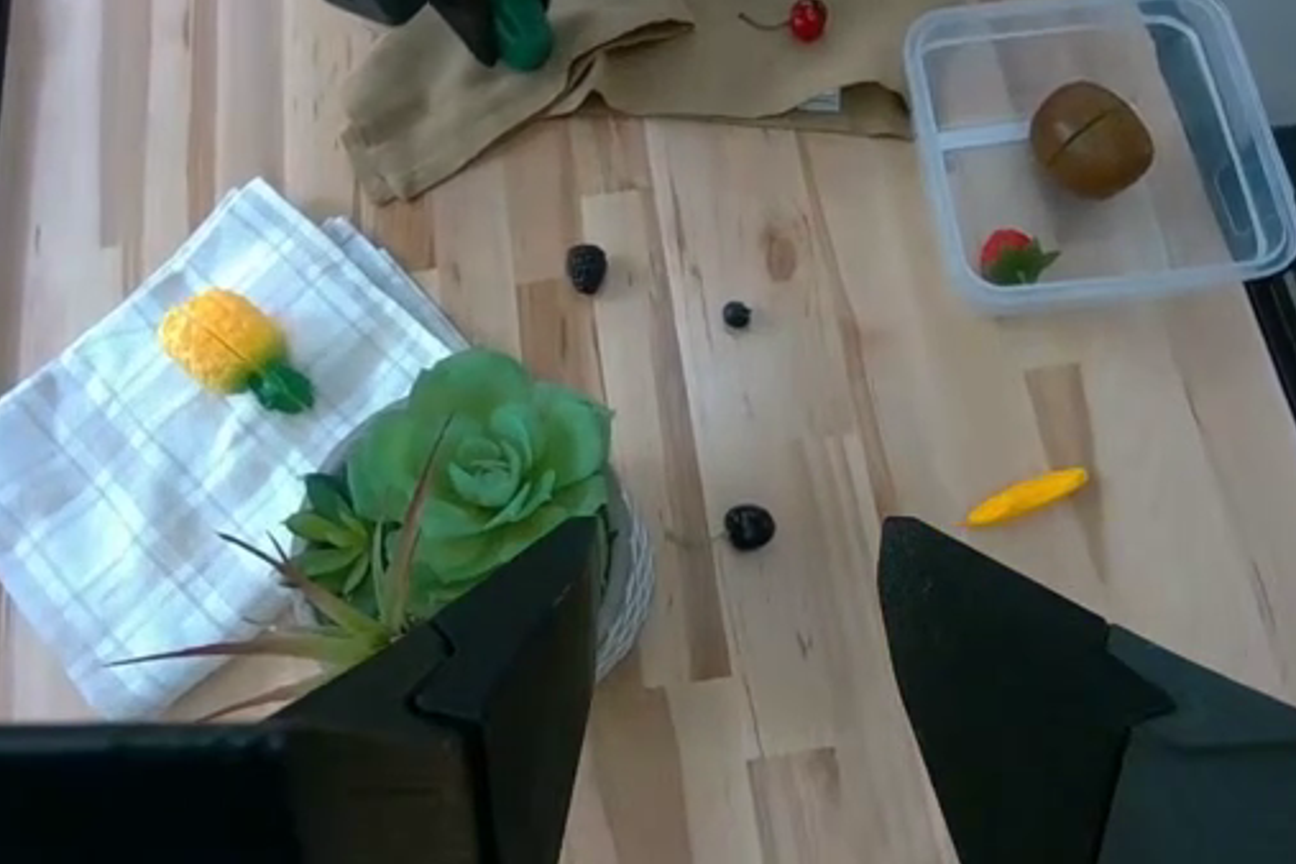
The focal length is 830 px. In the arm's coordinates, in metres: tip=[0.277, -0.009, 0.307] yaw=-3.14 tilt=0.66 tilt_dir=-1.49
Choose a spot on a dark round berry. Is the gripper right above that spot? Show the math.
Dark round berry: at (752, 527)
Going straight down, the gripper lands at: (742, 652)
Gap right in the image ≈ 0.007 m
Gap up in the image ≈ 0.060 m
Image right, in the arm's axes = (cos(yaw), sin(yaw)) = (cos(-3.14), sin(-3.14)) = (-1.000, -0.002)
Image up, in the arm's axes = (-sin(yaw), cos(yaw)) = (0.002, -1.000)
Move = gap right × image right + gap up × image up = 0.007 × (-1.000, -0.002) + 0.060 × (0.002, -1.000) = (-0.007, -0.060) m
New position = tip + move = (0.277, -0.009) + (-0.007, -0.060) = (0.270, -0.069) m
Distance to move = √((-0.007)² + (-0.060)²) = 0.060 m
Lined up (within 0.02 m)? 0.060 ≥ 0.02, so no
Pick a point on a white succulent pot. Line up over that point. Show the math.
White succulent pot: at (627, 584)
Going straight down, the gripper lands at: (742, 652)
Gap right in the image ≈ -0.043 m
Gap up in the image ≈ 0.020 m
Image right, in the arm's axes = (cos(yaw), sin(yaw)) = (cos(-3.14), sin(-3.14)) = (-1.000, -0.002)
Image up, in the arm's axes = (-sin(yaw), cos(yaw)) = (0.002, -1.000)
Move = gap right × image right + gap up × image up = -0.043 × (-1.000, -0.002) + 0.020 × (0.002, -1.000) = (0.043, -0.020) m
New position = tip + move = (0.277, -0.009) + (0.043, -0.020) = (0.320, -0.029) m
Distance to move = √(0.043² + (-0.020)²) = 0.047 m
Lined up to begin with (within 0.02 m)? 0.047 ≥ 0.02, so no
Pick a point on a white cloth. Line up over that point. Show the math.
White cloth: at (116, 463)
Going straight down, the gripper lands at: (742, 652)
Gap right in the image ≈ -0.328 m
Gap up in the image ≈ 0.096 m
Image right, in the arm's axes = (cos(yaw), sin(yaw)) = (cos(-3.14), sin(-3.14)) = (-1.000, -0.002)
Image up, in the arm's axes = (-sin(yaw), cos(yaw)) = (0.002, -1.000)
Move = gap right × image right + gap up × image up = -0.328 × (-1.000, -0.002) + 0.096 × (0.002, -1.000) = (0.328, -0.095) m
New position = tip + move = (0.277, -0.009) + (0.328, -0.095) = (0.605, -0.104) m
Distance to move = √(0.328² + (-0.095)²) = 0.341 m
Lined up to begin with (within 0.02 m)? 0.341 ≥ 0.02, so no
